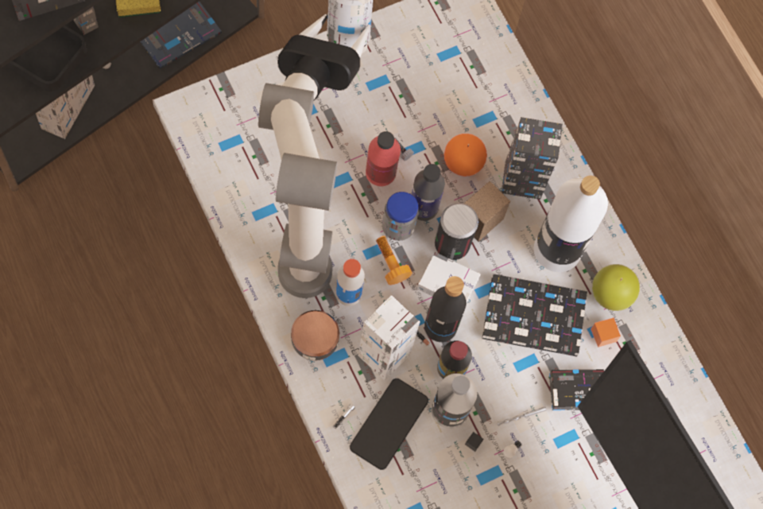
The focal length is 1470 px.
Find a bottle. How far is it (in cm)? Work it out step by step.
Location: (382, 159)
Edges: (367, 156), (398, 160)
Span in the image = √((398 − 367)² + (160 − 156)²) = 31 px
Real span ≈ 5.7 cm
Distance from the camera = focal length × real span ÷ span in the image = 1470 × 5.7 ÷ 31 = 270.3 cm
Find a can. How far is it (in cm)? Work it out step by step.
Location: (456, 231)
Edges: (439, 225), (473, 237)
Span in the image = √((473 − 439)² + (237 − 225)²) = 36 px
Real span ≈ 6.2 cm
Distance from the camera = focal length × real span ÷ span in the image = 1470 × 6.2 ÷ 36 = 253.2 cm
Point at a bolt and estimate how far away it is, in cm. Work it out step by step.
Location: (393, 263)
Edges: (379, 237), (401, 281)
Span in the image = √((401 − 379)² + (281 − 237)²) = 49 px
Real span ≈ 9.2 cm
Distance from the camera = focal length × real span ÷ span in the image = 1470 × 9.2 ÷ 49 = 276.0 cm
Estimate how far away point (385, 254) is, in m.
2.630
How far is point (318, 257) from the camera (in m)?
2.486
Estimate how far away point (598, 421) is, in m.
2.397
